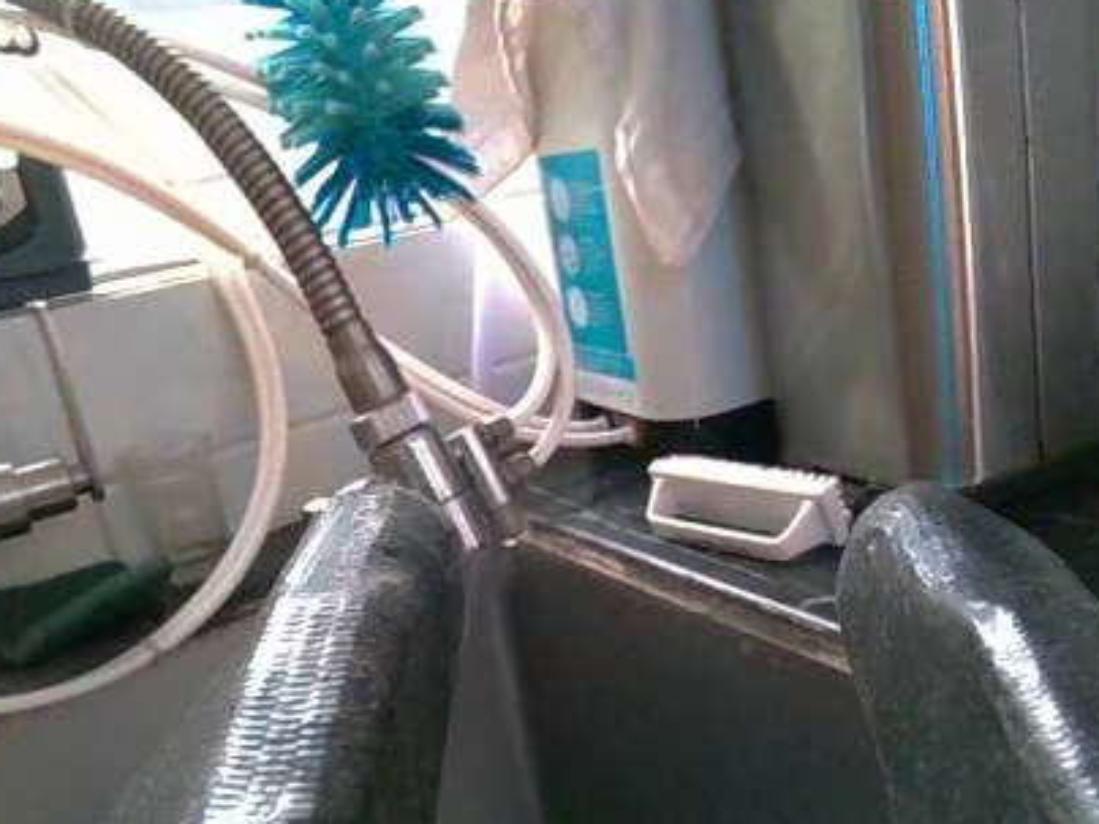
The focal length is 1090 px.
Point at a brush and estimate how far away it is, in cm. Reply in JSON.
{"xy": [349, 82], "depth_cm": 32.6}
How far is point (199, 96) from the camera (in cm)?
31.6
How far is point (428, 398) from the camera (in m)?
0.455
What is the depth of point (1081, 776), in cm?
6.0
